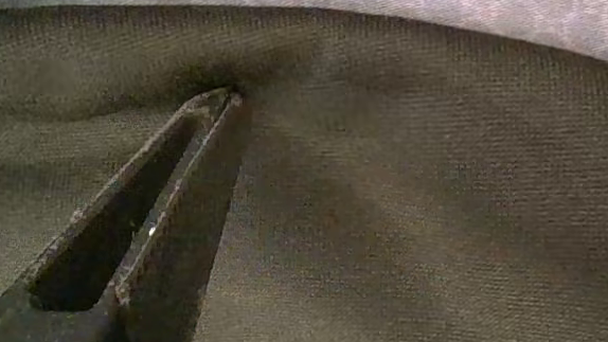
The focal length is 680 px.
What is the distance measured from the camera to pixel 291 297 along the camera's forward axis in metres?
0.14

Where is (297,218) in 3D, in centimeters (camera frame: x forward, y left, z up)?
(13.5, 0.1, -0.9)

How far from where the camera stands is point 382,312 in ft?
0.44

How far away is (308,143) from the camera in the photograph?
12.9 cm

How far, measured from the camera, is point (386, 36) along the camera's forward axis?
0.385 ft

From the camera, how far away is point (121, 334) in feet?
0.27

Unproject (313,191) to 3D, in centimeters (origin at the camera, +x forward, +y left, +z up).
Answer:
(13.2, -0.2, -0.4)

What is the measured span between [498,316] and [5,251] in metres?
0.10

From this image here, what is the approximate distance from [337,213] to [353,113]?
2.0 cm

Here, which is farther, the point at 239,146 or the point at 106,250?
the point at 239,146

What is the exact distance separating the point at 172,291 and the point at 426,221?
5.1cm

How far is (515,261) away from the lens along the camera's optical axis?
122mm

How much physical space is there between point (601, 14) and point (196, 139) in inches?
2.87

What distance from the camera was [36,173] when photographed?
14.6 cm

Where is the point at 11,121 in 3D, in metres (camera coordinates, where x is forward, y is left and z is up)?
(0.139, 0.052, 0.009)

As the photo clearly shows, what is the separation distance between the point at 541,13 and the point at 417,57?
0.082ft

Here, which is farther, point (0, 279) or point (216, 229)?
point (0, 279)

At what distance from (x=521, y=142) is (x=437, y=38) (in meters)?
0.02

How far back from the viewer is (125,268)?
0.08 metres

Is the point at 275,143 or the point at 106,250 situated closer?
the point at 106,250

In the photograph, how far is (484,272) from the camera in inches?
4.89
